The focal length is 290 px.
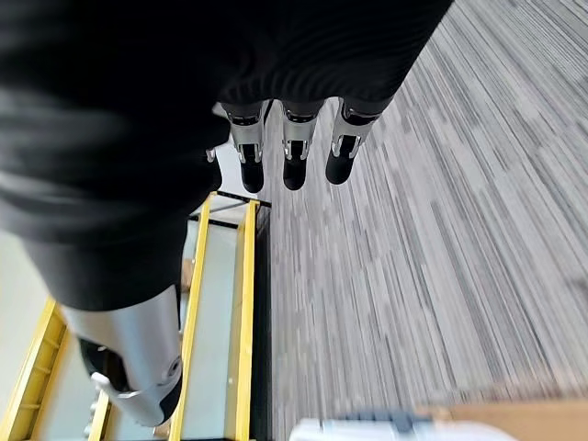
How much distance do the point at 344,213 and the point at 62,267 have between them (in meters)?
1.013

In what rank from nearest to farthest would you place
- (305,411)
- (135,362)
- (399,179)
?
(135,362), (399,179), (305,411)

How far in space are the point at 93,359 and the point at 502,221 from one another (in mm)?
657

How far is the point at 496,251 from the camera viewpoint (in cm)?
53.9

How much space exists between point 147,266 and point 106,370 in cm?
3.2

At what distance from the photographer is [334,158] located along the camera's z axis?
16.5 cm

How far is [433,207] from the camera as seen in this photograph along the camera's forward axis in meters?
0.692

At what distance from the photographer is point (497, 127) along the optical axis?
0.579 metres

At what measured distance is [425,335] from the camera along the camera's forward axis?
0.642 metres

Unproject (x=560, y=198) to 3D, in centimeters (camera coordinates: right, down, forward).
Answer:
(44.7, -5.7, 46.0)

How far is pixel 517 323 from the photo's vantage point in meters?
0.481

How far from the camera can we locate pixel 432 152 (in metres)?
0.725

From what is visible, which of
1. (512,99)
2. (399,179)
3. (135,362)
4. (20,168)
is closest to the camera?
(20,168)

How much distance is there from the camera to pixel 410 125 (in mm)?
811

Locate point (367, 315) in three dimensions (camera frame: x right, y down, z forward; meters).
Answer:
(0.251, 0.230, 0.829)

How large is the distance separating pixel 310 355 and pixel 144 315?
109.6 centimetres

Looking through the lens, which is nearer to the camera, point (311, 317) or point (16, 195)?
point (16, 195)

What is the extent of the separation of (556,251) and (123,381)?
1.980 feet

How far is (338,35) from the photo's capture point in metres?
0.064

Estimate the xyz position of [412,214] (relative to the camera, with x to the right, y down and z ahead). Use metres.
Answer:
(0.339, -0.052, 0.748)

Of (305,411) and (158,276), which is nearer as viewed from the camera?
(158,276)

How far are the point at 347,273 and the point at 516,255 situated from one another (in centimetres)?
49.5
